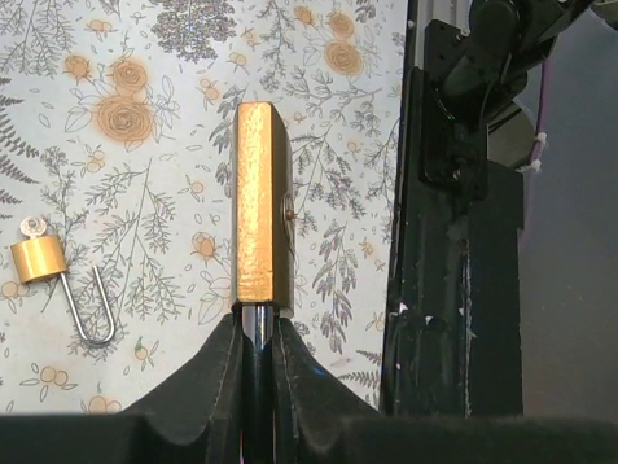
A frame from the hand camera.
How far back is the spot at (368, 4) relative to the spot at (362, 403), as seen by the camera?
453 millimetres
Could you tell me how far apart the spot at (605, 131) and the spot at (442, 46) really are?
224 millimetres
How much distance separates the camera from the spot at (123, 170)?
368 millimetres
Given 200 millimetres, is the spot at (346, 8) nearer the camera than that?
no
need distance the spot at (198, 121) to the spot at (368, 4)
243 millimetres
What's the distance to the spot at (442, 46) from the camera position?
547 millimetres
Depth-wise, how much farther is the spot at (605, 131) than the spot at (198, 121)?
204 millimetres
